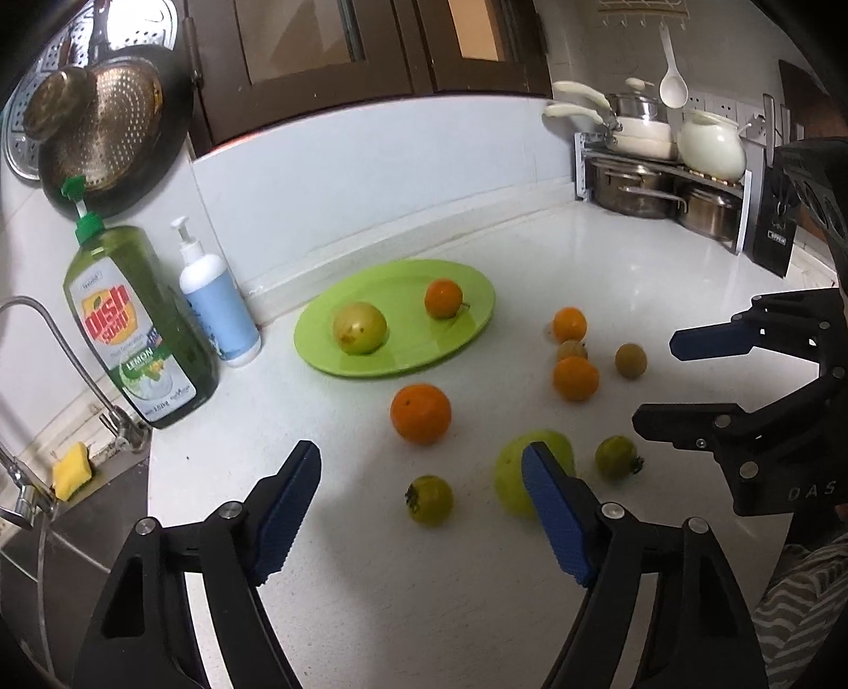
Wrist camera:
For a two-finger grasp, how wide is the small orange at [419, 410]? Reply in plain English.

About 4.0 centimeters.

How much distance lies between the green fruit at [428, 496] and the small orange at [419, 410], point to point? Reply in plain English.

About 5.9 centimeters, straight-line.

